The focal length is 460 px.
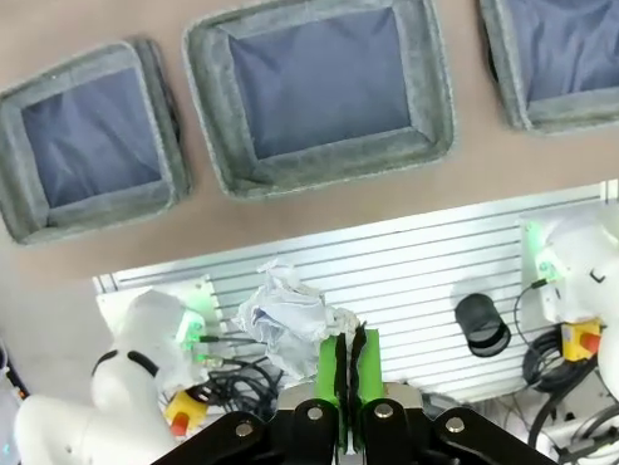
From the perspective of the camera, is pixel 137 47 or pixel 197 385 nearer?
pixel 137 47

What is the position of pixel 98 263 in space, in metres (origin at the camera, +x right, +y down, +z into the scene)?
(-0.332, 0.047, 0.665)

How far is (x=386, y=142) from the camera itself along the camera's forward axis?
1.886 feet

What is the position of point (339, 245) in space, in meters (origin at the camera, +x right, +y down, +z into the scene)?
(0.052, 0.023, 0.793)

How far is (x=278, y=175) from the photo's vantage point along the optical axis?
59.2 centimetres

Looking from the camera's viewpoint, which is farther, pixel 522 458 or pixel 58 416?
pixel 58 416

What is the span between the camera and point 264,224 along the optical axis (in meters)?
0.633

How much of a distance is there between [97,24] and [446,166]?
0.515 metres

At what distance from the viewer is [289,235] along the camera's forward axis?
2.090 feet

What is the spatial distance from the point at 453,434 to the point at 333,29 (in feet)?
1.713

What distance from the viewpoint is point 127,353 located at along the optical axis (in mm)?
674

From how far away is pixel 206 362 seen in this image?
0.841m

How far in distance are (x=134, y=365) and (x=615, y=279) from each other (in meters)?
0.757

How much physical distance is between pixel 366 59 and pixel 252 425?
516 mm

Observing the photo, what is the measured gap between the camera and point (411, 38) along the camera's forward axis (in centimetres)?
51.8

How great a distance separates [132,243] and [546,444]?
36.34 inches

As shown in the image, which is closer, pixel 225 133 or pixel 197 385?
pixel 225 133

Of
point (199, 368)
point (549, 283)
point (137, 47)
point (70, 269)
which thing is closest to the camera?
point (137, 47)

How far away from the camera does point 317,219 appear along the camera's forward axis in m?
0.626

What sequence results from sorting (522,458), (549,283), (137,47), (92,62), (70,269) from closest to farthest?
(522,458)
(137,47)
(92,62)
(70,269)
(549,283)

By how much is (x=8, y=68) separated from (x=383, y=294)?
0.747 meters

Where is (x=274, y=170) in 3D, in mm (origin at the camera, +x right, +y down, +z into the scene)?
(-46, -81, 593)

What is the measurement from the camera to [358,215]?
62.2cm
